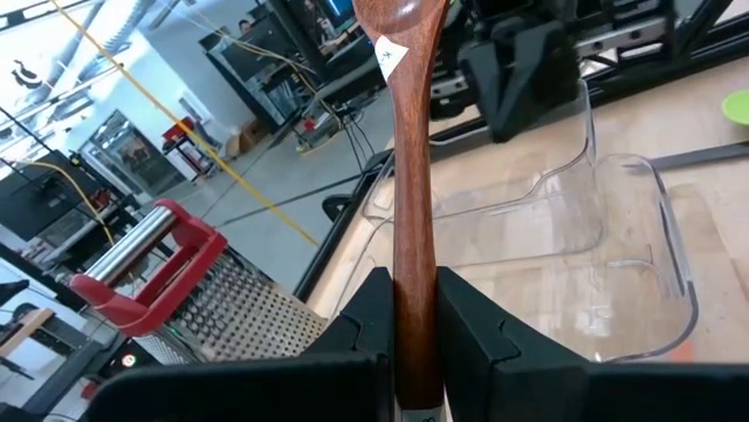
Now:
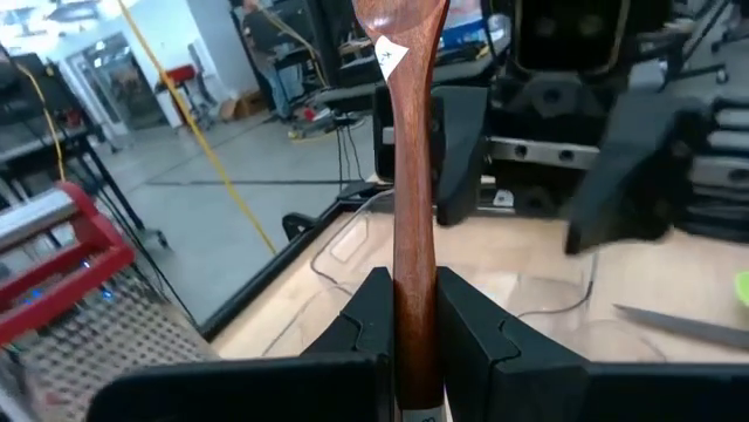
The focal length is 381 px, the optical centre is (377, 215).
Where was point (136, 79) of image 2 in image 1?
[143, 148]
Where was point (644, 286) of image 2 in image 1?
[649, 142]
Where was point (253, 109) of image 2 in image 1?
[256, 139]
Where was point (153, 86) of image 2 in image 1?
[161, 148]
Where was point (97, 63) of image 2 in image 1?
[105, 145]
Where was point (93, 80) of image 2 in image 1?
[106, 161]
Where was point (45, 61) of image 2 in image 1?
[68, 153]
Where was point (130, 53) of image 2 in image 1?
[131, 125]
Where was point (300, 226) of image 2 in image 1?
[339, 206]
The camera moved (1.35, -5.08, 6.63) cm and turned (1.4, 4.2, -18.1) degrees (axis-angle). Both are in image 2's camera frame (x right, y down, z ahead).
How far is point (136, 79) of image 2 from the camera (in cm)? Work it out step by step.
Same point in image 1: (143, 148)
Lens distortion: small
Corrected for the turn = (143, 148) rotated by (-1.4, -4.2, 18.1) degrees = (138, 78)
Parallax in x = 138 - 136 = 2 px, too small to triangulate
Estimated depth: about 501.0 cm
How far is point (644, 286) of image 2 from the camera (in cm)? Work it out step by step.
Same point in image 1: (649, 142)
Lens distortion: small
Corrected for the turn = (649, 142) rotated by (-1.4, -4.2, 18.1) degrees = (616, 234)
Parallax in y = 234 - 286 = -52 px
Pixels from centre = 234 - 215 = 19 px
Depth = (focal length * move down - pixels from centre * move ahead) / parallax = (381 * (-5.08) - 19 * 6.63) / (-52) = (-1935.48 - 125.97) / (-52) = -2061.45 / (-52) = 39.6 cm
